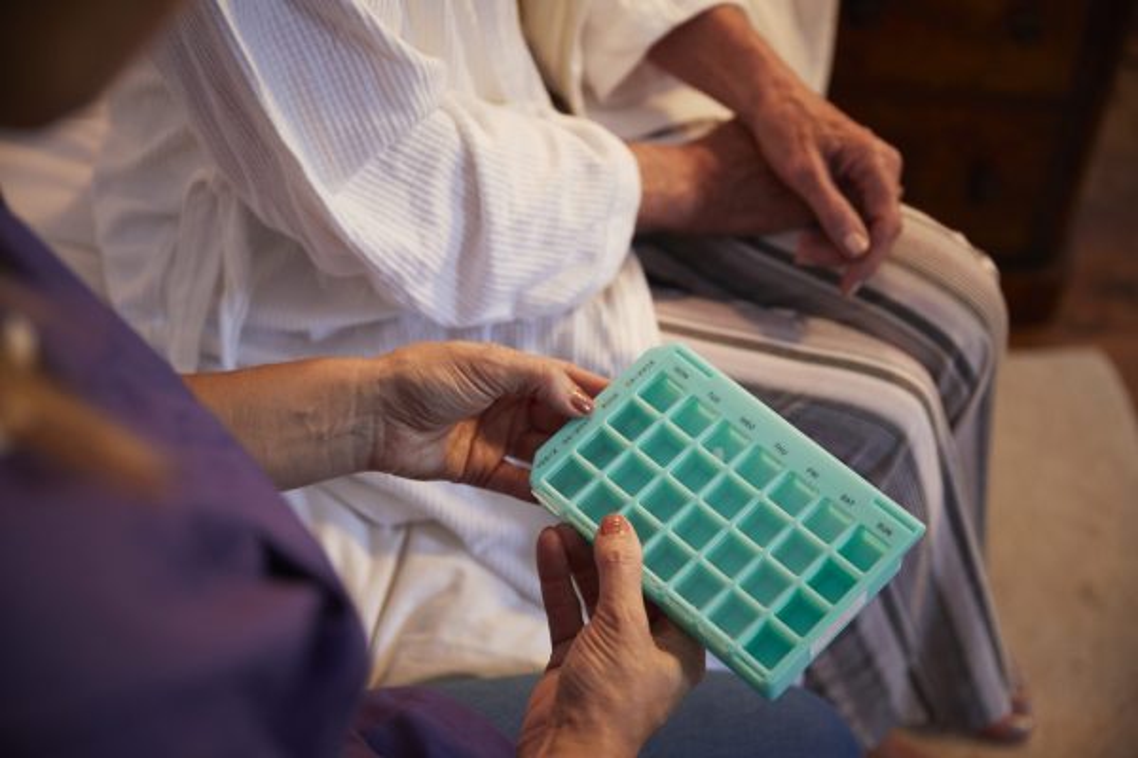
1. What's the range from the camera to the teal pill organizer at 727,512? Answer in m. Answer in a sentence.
Along the camera's viewing axis, the teal pill organizer at 727,512 is 0.935 metres out.
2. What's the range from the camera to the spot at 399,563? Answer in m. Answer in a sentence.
Along the camera's viewing axis, the spot at 399,563 is 1.061 metres out.
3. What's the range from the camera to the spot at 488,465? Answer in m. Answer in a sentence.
Along the camera's viewing axis, the spot at 488,465 is 1.024 metres out.
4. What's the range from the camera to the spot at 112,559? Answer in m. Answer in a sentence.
Along the camera's viewing axis, the spot at 112,559 is 0.670 metres out.
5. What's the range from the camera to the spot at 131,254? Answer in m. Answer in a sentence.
Along the camera's viewing axis, the spot at 131,254 is 1.091 metres out.
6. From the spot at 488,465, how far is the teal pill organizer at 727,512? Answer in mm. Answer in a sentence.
The distance separating the spot at 488,465 and the teal pill organizer at 727,512 is roughly 164 millimetres.
